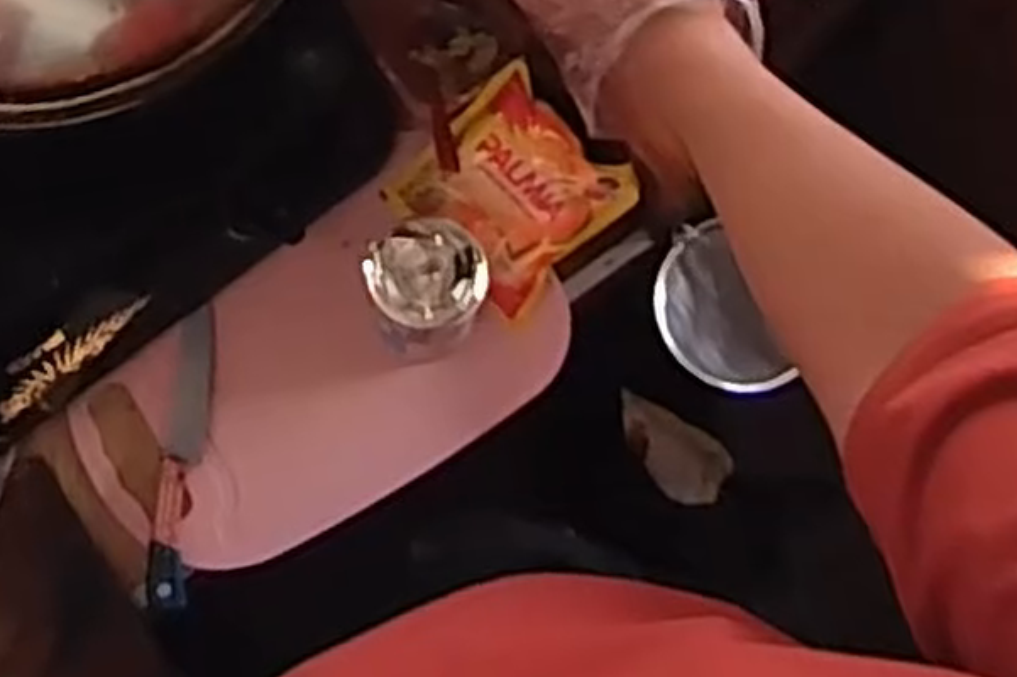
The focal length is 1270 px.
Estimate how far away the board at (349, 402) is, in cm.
87.5
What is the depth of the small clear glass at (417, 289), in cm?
83.9
